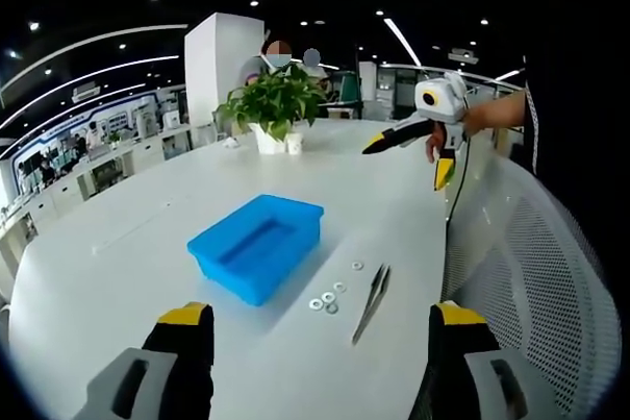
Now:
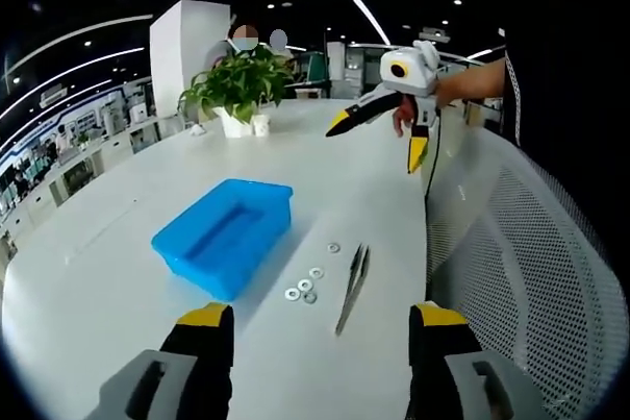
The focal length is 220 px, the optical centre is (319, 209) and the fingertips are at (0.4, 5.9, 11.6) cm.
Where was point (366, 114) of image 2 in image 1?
[400, 137]
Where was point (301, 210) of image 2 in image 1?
[330, 228]
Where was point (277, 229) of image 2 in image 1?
[307, 245]
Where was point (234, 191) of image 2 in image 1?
[268, 206]
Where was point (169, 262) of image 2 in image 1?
[202, 265]
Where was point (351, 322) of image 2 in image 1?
[368, 333]
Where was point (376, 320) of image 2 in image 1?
[391, 333]
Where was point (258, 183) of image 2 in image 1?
[291, 201]
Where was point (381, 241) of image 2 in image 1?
[403, 261]
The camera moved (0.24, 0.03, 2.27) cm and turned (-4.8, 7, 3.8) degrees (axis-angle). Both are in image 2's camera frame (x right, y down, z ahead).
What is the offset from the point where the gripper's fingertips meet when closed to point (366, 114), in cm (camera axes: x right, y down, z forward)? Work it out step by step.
Match in image 1: (400, 137)
Lens distortion: small
Corrected for the turn = (400, 137) rotated by (4.8, -7, -3.8) degrees = (367, 115)
Disparity in x = 367 − 366 = 1 px, too small to triangulate
Estimated depth ≈ 28.5 cm
Right of the camera ≈ 6.6 cm
Down from the camera ≈ -13.4 cm
From the fingertips = (right, down, depth) − fingertips = (6.6, -13.4, 28.5) − (0.4, 5.9, 11.6) = (6.2, -19.3, 16.9) cm
If I closed now, would that point be between the fingertips? no
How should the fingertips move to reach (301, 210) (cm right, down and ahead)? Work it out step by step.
Match in image 1: (330, 228)
Lens distortion: small
Corrected for the turn = (330, 228) rotated by (4.8, -7, -3.8) degrees = (304, 210)
Disparity in x = 304 − 301 = 3 px, too small to triangulate
Estimated depth ≈ 34.3 cm
Right of the camera = (x − centre x) × depth / focal length = (301 − 319) × 34.3 / 220 = -2.8 cm
Down from the camera = (y − centre y) × depth / focal length = (210 − 209) × 34.3 / 220 = 0.2 cm
From the fingertips = (right, down, depth) − fingertips = (-2.8, 0.2, 34.3) − (0.4, 5.9, 11.6) = (-3.2, -5.7, 22.7) cm
If I closed now, would that point be between the fingertips? no
